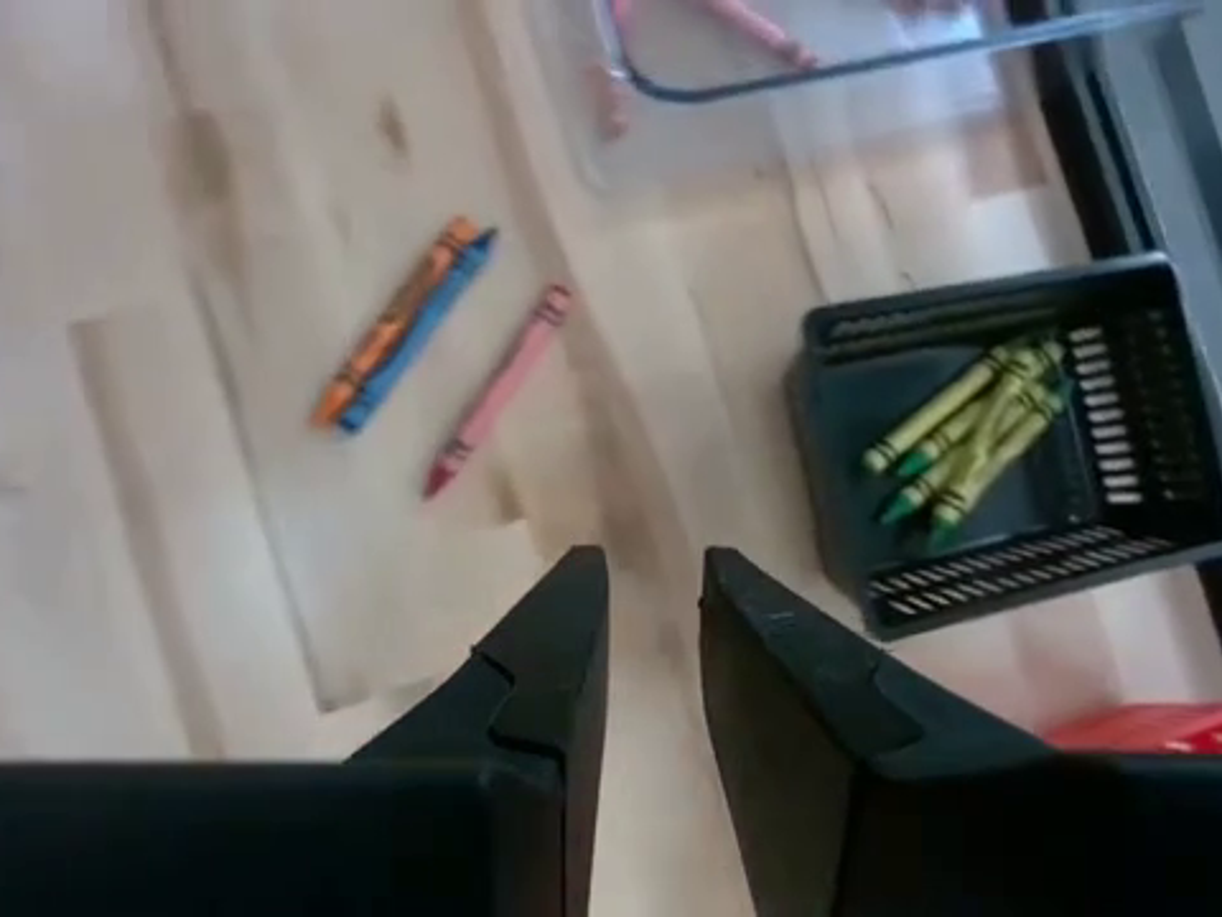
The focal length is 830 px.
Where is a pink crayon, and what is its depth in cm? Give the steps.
Pixel: (553, 306)
Edge pixels: (431, 497), (567, 288)
Size in the image = √((567 - 431)² + (497 - 288)²) = 249 px
Actual size ≈ 9.2 cm
Distance from the camera = focal length × actual size / size in the image = 830 × 9.2 / 249 = 30.7 cm
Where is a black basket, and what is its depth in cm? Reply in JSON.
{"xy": [1101, 510], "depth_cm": 34.1}
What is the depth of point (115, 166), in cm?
28.9
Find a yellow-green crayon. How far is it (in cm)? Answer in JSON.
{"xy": [978, 378], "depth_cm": 33.1}
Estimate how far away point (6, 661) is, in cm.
26.9
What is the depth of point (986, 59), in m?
0.36
